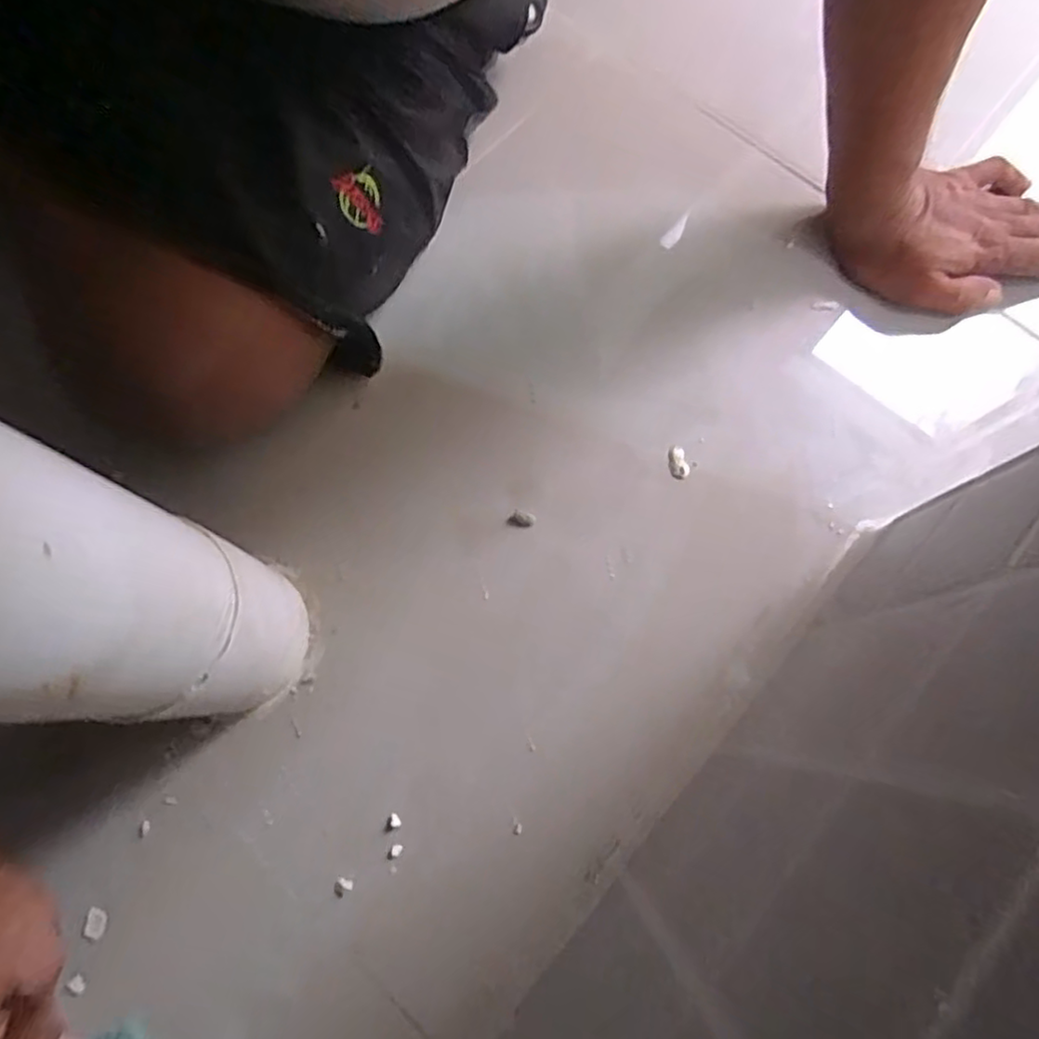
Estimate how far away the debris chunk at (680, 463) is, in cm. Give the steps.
Endpoints: (670, 447), (684, 480)
Actual size ≈ 2.4 cm
Apparent size = √((684 − 670)² + (480 − 447)²) = 36 px
Focal length ≈ 670 px
Depth = focal length × actual size / apparent size = 670 × 2.4 / 36 = 44.7 cm
